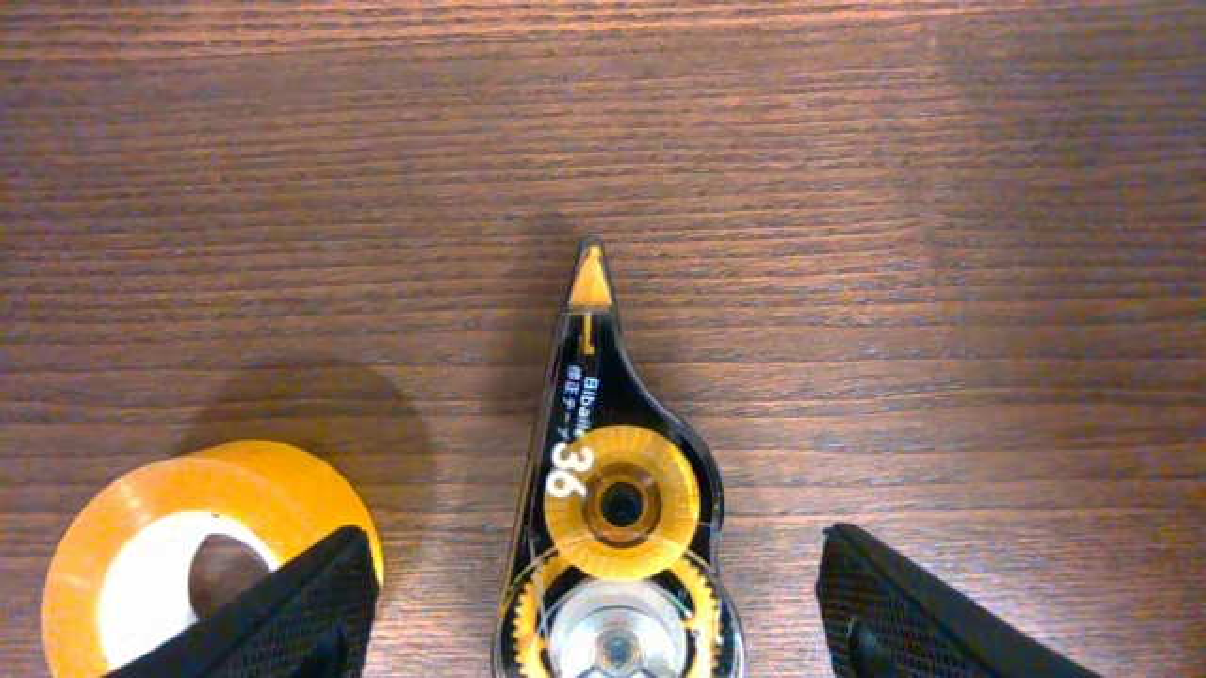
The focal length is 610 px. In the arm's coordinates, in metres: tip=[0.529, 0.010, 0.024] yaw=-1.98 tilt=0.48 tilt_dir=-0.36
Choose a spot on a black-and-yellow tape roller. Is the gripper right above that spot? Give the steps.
Black-and-yellow tape roller: at (613, 513)
Spot straight below the gripper: (600, 528)
Error right in the image ≈ 0.002 m
Error up in the image ≈ 0.003 m
Image right, in the arm's axes = (cos(yaw), sin(yaw)) = (cos(-1.98), sin(-1.98)) = (-0.398, -0.917)
Image up, in the arm's axes = (-sin(yaw), cos(yaw)) = (0.917, -0.398)
Move = error right · image right + error up · image up = 0.002 · (-0.398, -0.917) + 0.003 · (0.917, -0.398) = (0.002, -0.003) m
New position = tip + move = (0.529, 0.010) + (0.002, -0.003) = (0.531, 0.007) m
Length of the move = √(0.002² + (-0.003)²) = 0.004 m
Lined up (within 0.02 m)? 0.004 < 0.02, so yes
